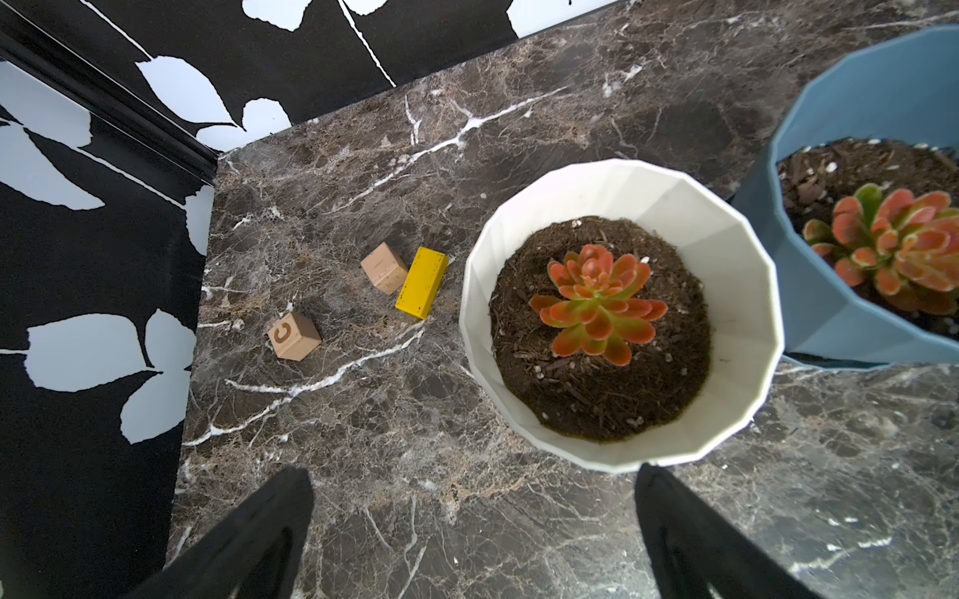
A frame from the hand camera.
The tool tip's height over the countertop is 18.1 centimetres.
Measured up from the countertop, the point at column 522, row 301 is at 8.4 centimetres.
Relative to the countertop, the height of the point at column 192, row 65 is 8.7 centimetres.
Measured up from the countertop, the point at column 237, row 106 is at 3.2 centimetres.
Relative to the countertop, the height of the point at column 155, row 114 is 6.4 centimetres.
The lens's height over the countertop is 28.3 centimetres.
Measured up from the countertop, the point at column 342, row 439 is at 0.0 centimetres.
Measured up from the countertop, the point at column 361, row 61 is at 2.3 centimetres.
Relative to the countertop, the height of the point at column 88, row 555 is 2.9 centimetres.
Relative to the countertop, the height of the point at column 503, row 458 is 0.0 centimetres.
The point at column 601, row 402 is 8.2 centimetres above the countertop.
